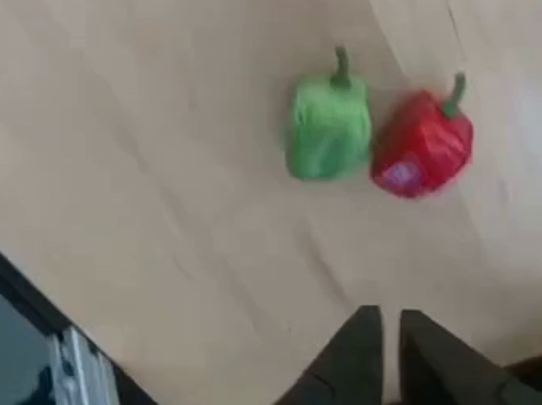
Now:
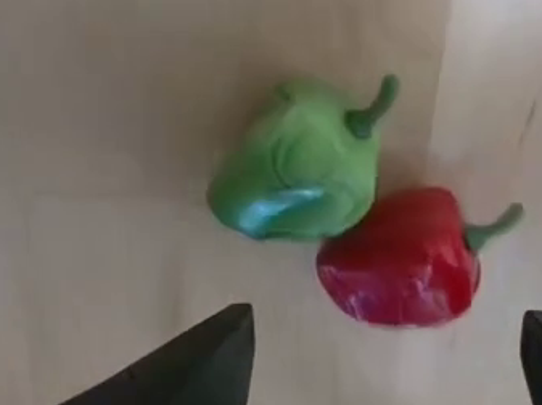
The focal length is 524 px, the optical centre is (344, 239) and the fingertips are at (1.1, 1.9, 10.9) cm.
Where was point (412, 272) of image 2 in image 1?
[422, 150]
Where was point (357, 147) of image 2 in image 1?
[345, 96]
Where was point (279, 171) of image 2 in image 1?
[309, 134]
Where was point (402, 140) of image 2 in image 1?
[381, 75]
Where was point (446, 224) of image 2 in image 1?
[423, 110]
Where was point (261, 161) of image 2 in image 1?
[298, 134]
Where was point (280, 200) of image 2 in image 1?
[319, 150]
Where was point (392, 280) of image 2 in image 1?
[416, 160]
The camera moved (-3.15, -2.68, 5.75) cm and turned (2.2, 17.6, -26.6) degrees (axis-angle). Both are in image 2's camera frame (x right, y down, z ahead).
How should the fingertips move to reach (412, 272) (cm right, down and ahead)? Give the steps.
Same point in image 1: (422, 150)
Lens distortion: small
With the camera's turn undone = (422, 150) rotated by (-2.2, -17.6, 26.6) degrees = (292, 178)
Shift in x = 292 - 412 = -120 px
Pixels from centre = 292 - 344 = -52 px
Depth = (focal length * move right - pixels from centre * move ahead) / shift = (524 * (-3.15) - (-52) * 5.75) / (-120) = (-1650.6 - (-299)) / (-120) = -1351.6 / (-120) = 11.3 cm
Right of the camera = (x - centre x) * depth / focal length = (412 - 344) * 11.3 / 524 = 1.5 cm
Down from the camera = (y - centre y) * depth / focal length = (272 - 239) * 11.3 / 524 = 0.7 cm
Offset = (right, down, depth) - fingertips = (1.5, 0.7, 11.3) - (1.1, 1.9, 10.9) = (0.4, -1.2, 0.4) cm
Between the fingers? maybe
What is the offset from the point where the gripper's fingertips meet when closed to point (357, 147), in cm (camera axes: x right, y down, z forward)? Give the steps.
Same point in image 1: (345, 96)
Lens distortion: small
With the camera's turn undone = (345, 96) rotated by (-2.2, -17.6, 26.6) degrees = (248, 92)
Shift in x = 248 - 357 = -109 px
Pixels from centre = 248 - 344 = -96 px
Depth = (focal length * move right - pixels from centre * move ahead) / shift = (524 * (-3.15) - (-96) * 5.75) / (-109) = (-1650.6 - (-552)) / (-109) = -1098.6 / (-109) = 10.1 cm
Right of the camera = (x - centre x) * depth / focal length = (357 - 344) * 10.1 / 524 = 0.3 cm
Down from the camera = (y - centre y) * depth / focal length = (147 - 239) * 10.1 / 524 = -1.8 cm
Offset = (right, down, depth) - fingertips = (0.3, -1.8, 10.1) - (1.1, 1.9, 10.9) = (-0.8, -3.7, -0.8) cm
Between the fingers? no
